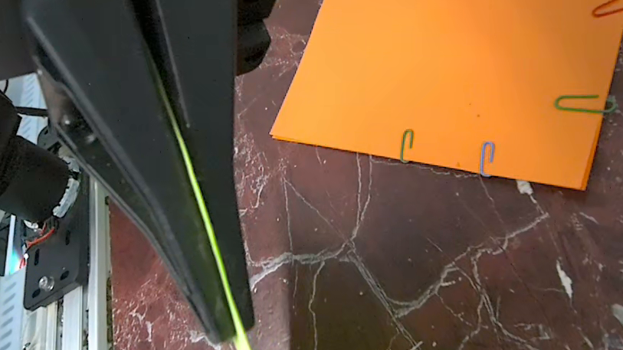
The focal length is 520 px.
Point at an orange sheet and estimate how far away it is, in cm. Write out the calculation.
Pixel: (448, 46)
Opposite edges: (319, 14), (613, 65)
Size in the image = sqrt((613 - 319)^2 + (65 - 14)^2) = 298 px
Actual size: about 20.8 cm
Distance = focal length * actual size / size in the image = 520 * 20.8 / 298 = 36.3 cm
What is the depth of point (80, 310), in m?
0.42
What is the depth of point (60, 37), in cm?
10.4
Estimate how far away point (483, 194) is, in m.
0.29
